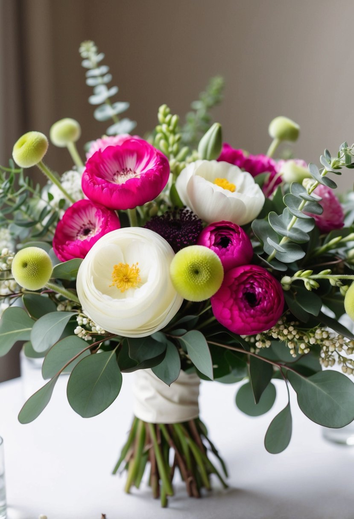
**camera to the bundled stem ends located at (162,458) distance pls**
about 23.0 in

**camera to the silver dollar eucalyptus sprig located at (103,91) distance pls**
about 26.6 in

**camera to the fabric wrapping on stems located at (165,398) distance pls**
about 22.8 in

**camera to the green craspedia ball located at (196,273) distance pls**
about 18.2 in

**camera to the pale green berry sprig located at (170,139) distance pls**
about 22.8 in

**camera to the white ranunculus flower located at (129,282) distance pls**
about 19.4 in

